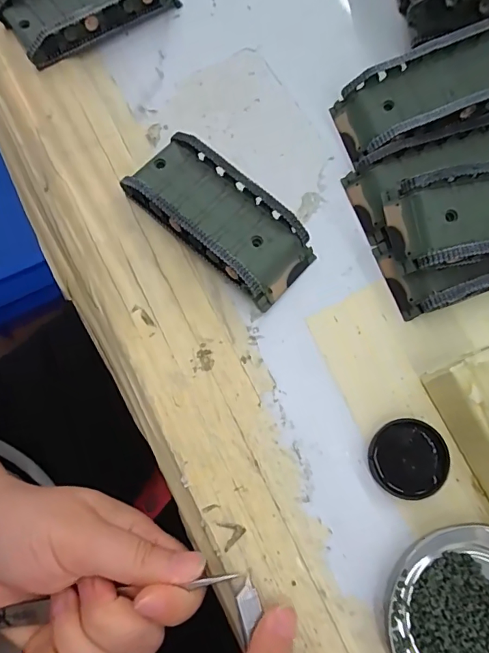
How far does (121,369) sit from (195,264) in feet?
0.216

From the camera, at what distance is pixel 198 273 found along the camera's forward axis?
0.780 feet

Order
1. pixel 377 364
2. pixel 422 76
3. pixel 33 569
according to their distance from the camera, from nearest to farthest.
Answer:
pixel 33 569, pixel 377 364, pixel 422 76

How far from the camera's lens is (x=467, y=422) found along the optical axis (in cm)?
19.3

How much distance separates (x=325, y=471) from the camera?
0.688 feet

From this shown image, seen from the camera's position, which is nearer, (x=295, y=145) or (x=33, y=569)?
(x=33, y=569)

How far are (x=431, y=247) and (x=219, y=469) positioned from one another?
145mm

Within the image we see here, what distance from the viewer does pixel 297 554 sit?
0.199 metres

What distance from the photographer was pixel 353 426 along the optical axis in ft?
0.708

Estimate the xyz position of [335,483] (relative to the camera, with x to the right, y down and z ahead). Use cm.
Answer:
(4.3, 7.4, 20.8)

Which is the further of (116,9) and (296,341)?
(116,9)

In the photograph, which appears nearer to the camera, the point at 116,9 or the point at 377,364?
the point at 377,364

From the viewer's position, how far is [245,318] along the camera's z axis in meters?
0.232

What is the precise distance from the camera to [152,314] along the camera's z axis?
230mm

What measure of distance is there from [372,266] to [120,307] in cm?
13.2

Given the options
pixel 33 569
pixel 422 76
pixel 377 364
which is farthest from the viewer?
pixel 422 76

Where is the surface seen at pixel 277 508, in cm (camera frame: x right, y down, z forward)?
(1.5, 8.5, 20.5)

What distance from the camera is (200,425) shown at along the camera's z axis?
0.216 m

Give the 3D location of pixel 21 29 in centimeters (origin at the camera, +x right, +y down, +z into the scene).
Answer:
(-12.6, -16.6, 26.5)

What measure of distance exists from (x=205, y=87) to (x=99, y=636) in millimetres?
286

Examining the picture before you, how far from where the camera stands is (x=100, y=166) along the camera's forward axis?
9.79 inches

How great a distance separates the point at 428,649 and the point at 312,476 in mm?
84

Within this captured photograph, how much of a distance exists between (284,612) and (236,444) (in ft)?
0.241
